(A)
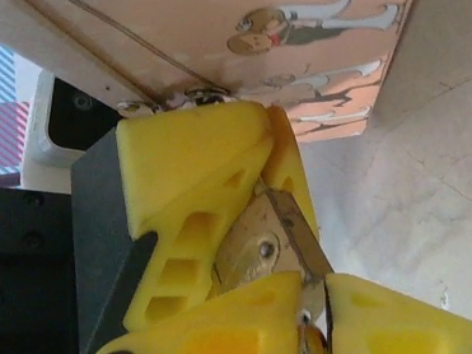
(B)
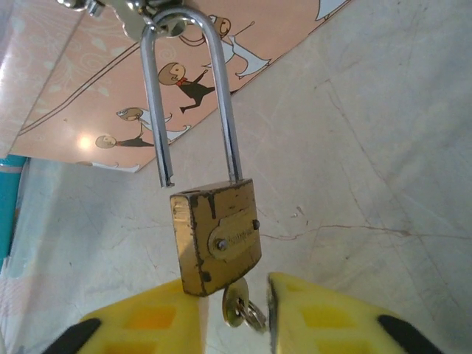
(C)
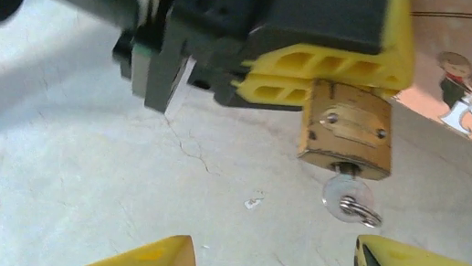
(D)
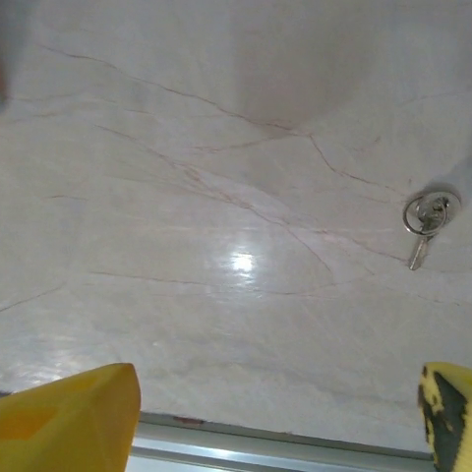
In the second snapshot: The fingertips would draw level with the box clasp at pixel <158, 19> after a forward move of 0.03 m.
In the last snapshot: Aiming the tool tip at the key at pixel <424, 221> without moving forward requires 0.06 m to the right and 0.01 m up.
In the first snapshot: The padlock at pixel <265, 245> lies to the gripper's left.
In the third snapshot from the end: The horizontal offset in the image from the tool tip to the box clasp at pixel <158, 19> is 0.02 m to the left.
